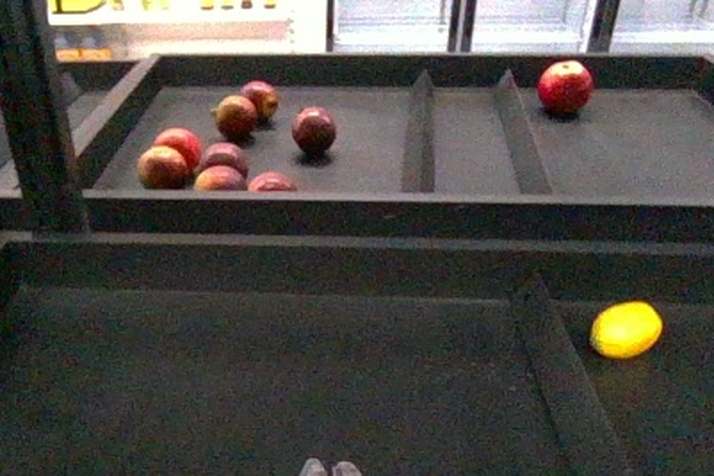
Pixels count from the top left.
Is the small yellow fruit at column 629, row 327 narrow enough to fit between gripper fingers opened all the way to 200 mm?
yep
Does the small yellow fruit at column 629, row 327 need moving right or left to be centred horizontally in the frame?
left
